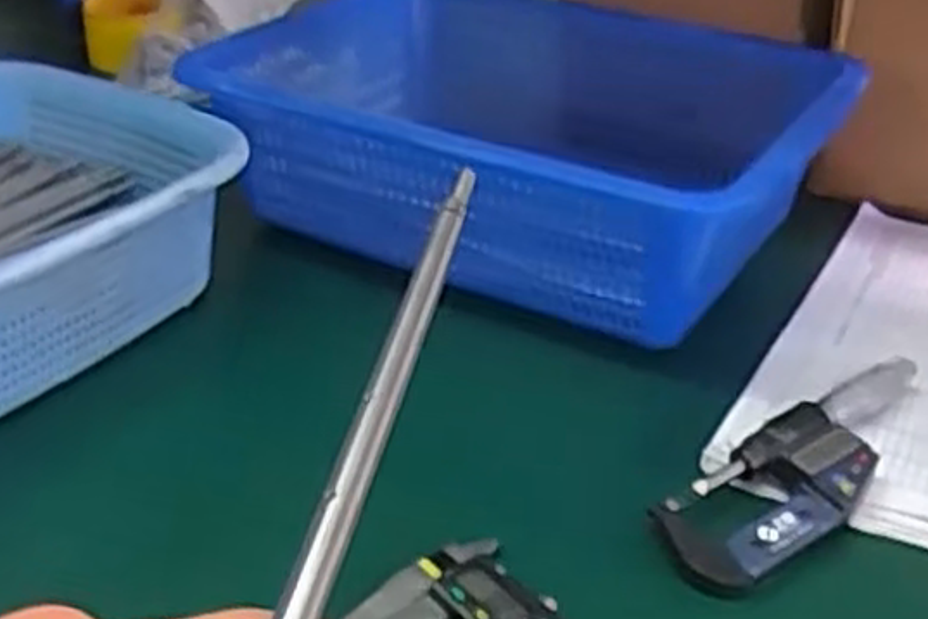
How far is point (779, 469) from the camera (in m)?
0.532
